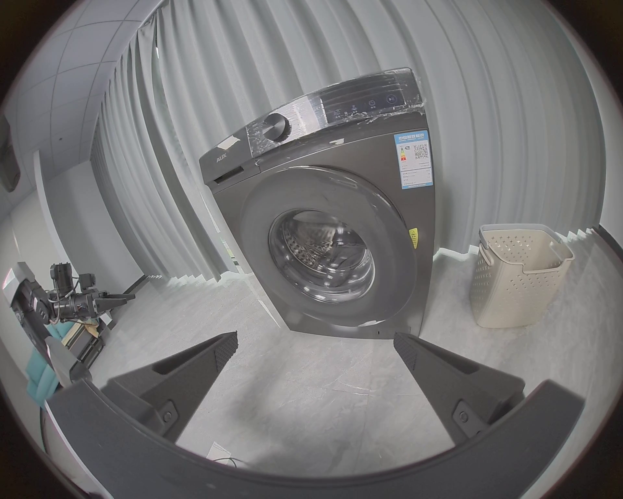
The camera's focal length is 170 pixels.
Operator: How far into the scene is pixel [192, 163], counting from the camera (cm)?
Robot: 95.6
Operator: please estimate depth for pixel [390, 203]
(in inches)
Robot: 13.4
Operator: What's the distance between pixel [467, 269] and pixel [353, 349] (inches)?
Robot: 30.5
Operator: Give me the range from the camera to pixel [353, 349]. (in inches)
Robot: 25.1
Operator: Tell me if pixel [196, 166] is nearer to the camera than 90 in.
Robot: Yes
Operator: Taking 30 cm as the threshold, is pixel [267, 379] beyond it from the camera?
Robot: Yes
